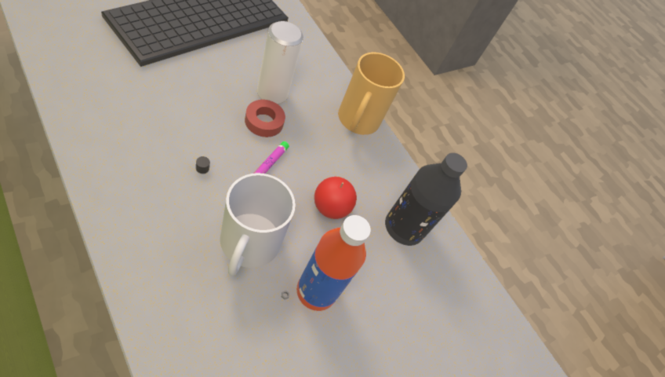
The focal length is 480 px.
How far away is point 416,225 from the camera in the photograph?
0.683 m

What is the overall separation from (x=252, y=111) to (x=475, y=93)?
1.975m

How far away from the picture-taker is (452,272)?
727 millimetres

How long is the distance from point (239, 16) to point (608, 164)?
2.245m

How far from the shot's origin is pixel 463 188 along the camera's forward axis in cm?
212.0

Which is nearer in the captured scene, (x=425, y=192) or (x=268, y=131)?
(x=425, y=192)

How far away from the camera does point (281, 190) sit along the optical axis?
24.34 inches

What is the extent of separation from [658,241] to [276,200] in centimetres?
228.6

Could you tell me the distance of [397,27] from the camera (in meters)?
2.617

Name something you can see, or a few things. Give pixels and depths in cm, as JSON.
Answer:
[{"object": "cap", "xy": [202, 165], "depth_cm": 69.3}, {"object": "keyboard", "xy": [187, 24], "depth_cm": 84.2}, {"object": "can", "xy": [279, 61], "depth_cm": 73.4}, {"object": "mug", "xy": [370, 93], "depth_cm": 74.7}]

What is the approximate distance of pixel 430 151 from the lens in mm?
2187

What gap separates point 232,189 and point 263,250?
0.087 metres

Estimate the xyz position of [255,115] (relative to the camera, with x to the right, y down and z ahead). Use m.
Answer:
(-0.123, -0.116, 0.767)

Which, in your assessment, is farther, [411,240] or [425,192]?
[411,240]

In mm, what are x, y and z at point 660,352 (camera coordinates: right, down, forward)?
(1304, 650, 1920)

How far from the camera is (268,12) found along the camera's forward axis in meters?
0.915

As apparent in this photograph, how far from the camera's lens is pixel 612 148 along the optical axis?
2.552m

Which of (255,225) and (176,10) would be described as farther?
(176,10)
